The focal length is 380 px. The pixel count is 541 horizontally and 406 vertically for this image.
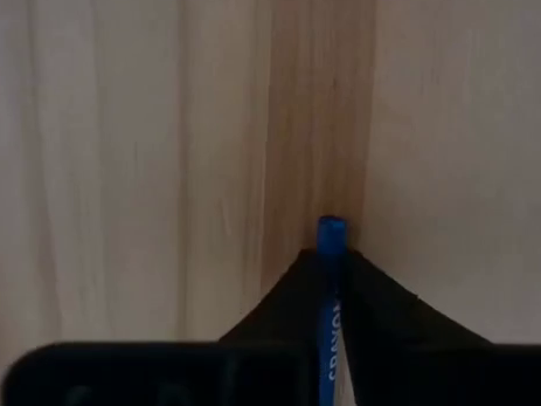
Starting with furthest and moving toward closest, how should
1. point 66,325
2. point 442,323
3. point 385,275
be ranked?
point 66,325 > point 385,275 > point 442,323

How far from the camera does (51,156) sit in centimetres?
9.4

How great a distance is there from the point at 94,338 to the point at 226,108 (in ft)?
0.234

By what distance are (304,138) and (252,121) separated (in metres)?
0.013

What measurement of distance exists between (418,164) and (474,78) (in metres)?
0.024

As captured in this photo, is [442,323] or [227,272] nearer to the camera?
[442,323]

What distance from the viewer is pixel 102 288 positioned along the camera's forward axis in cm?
10.2

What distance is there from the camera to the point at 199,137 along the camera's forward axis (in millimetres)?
92

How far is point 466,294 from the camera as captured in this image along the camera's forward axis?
0.099 m

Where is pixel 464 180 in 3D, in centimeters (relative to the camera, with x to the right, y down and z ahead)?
(4.9, -0.6, 9.2)

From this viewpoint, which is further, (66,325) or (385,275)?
(66,325)

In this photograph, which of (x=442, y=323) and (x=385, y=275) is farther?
(x=385, y=275)

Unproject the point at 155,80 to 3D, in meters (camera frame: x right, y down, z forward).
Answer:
(-0.026, -0.028, 0.089)

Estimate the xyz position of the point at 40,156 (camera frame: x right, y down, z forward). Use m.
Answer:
(-0.055, -0.011, 0.094)

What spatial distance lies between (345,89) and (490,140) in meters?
0.038

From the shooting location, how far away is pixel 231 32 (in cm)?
8.6

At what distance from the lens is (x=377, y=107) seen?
8.8cm

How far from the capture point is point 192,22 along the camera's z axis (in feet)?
0.282

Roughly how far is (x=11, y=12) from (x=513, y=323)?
0.481ft

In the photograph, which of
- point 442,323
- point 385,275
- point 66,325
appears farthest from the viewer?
point 66,325

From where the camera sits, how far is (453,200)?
93mm

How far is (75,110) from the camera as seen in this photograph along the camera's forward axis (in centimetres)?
9.1

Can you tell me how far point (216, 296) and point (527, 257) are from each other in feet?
0.275
